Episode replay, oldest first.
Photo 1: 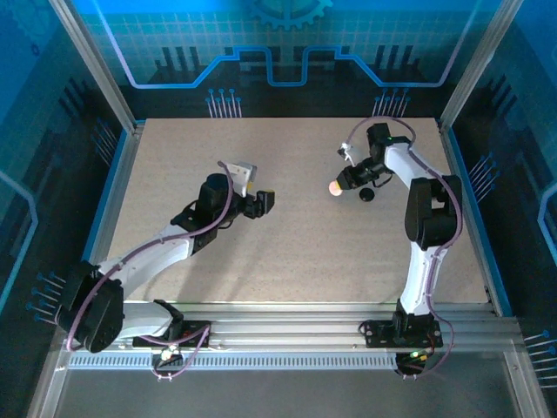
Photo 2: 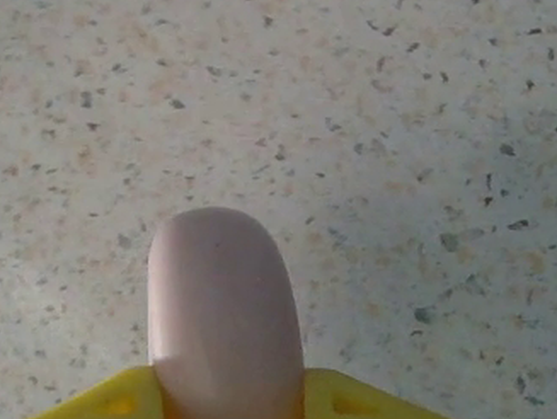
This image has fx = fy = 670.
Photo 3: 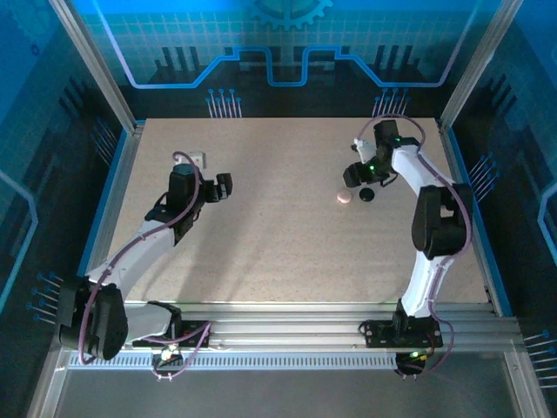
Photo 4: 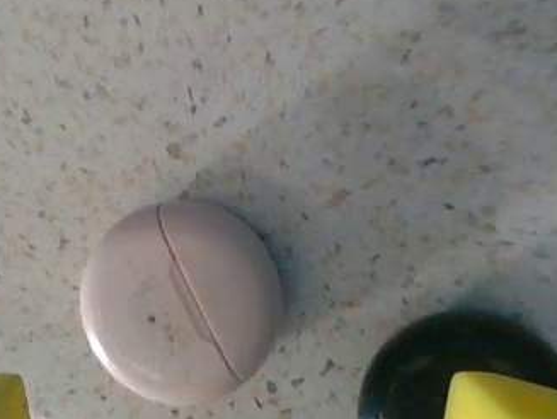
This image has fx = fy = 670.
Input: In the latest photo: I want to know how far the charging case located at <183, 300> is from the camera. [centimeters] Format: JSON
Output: {"value_cm": 15.4}
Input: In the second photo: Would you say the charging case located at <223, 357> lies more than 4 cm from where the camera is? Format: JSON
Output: {"value": true}
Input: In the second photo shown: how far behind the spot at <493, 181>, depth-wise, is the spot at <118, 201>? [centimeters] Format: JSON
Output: {"value_cm": 3.1}
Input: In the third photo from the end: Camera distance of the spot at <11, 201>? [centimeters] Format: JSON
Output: {"value_cm": 18.8}
